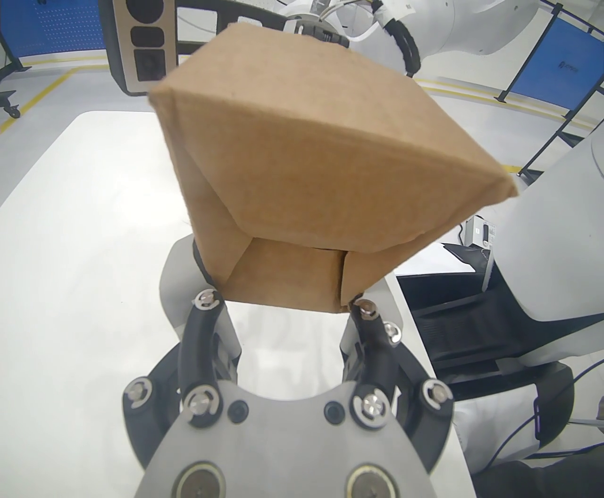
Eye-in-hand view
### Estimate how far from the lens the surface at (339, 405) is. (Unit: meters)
0.061 meters

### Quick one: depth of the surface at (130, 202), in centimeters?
34.4 centimeters

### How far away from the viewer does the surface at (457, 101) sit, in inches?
98.5 inches

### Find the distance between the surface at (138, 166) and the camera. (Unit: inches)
15.4 inches

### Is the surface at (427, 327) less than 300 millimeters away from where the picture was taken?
no

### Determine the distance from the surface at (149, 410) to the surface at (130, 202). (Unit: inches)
14.5 inches

